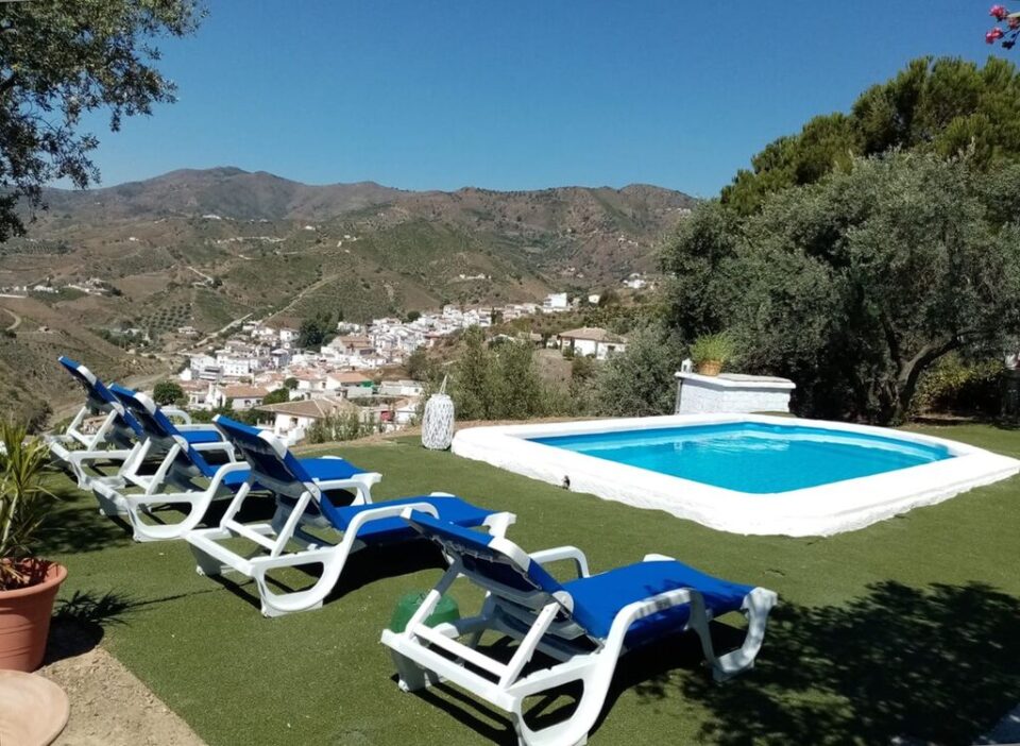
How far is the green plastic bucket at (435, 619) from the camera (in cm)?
377.9
